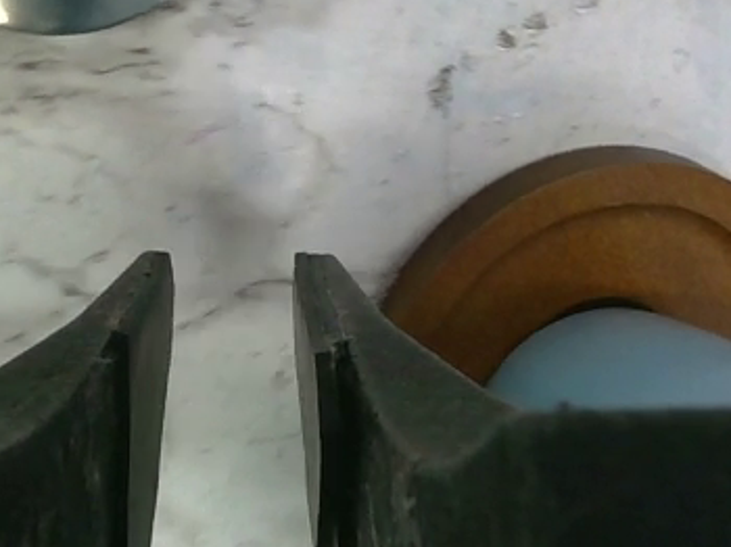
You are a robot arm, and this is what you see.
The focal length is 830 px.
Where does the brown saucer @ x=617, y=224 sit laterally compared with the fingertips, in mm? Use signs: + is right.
83
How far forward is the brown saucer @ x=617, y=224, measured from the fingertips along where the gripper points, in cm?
2.3
